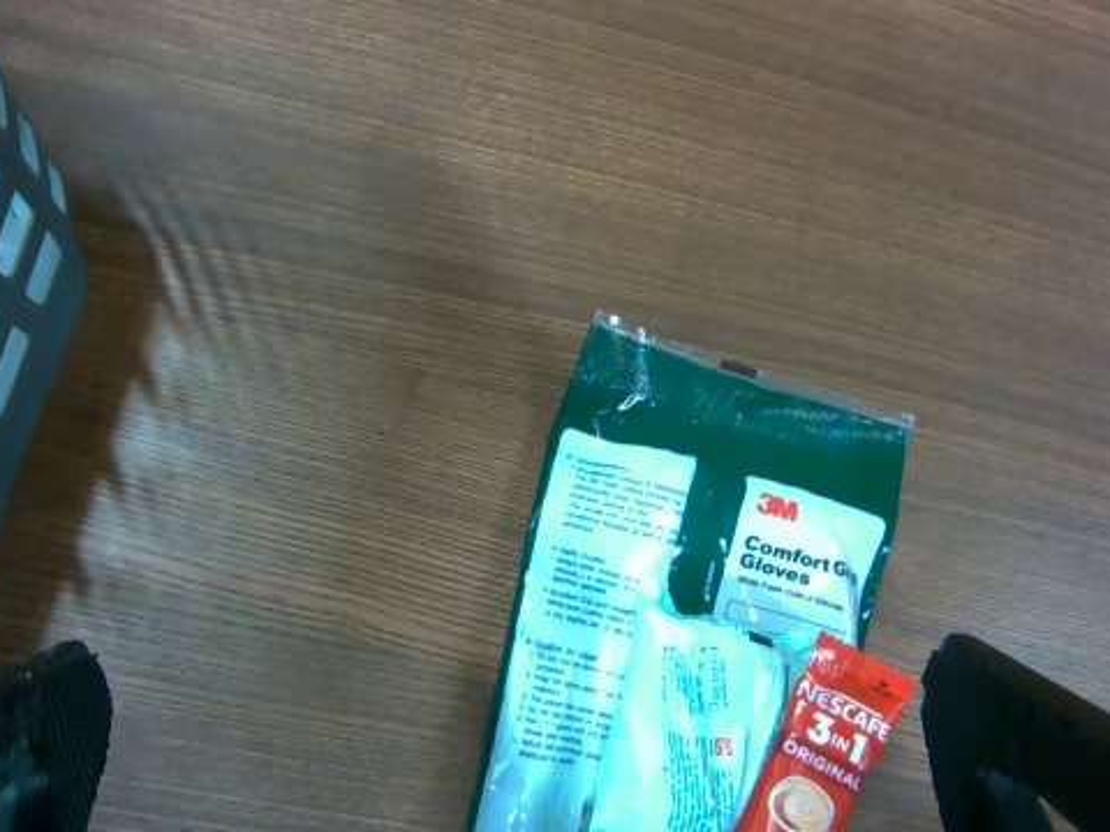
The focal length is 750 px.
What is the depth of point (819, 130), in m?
0.343
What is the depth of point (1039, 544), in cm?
31.4
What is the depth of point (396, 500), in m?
0.280
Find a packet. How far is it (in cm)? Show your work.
Pixel: (852, 694)
Endpoints: (782, 733), (865, 774)
Apparent size = sqrt((865 - 782)**2 + (774 - 733)**2) = 93 px
True size ~ 2.7 cm
Depth = focal length * true size / apparent size = 750 * 2.7 / 93 = 21.8 cm
